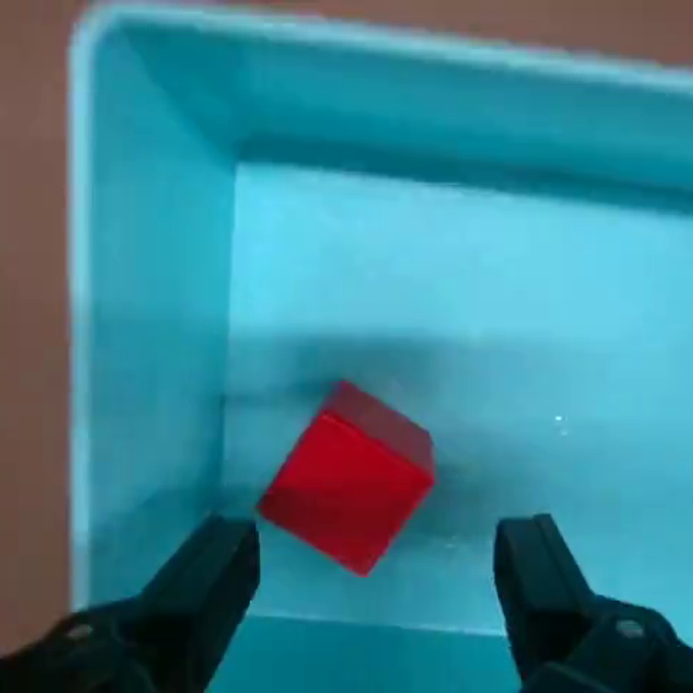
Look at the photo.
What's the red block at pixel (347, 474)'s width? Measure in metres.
~0.048 m

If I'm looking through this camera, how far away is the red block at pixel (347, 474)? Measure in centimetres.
~19.8 cm

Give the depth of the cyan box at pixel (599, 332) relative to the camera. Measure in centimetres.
~24.3 cm

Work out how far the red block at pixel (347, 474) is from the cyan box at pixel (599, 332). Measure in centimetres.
~12.5 cm

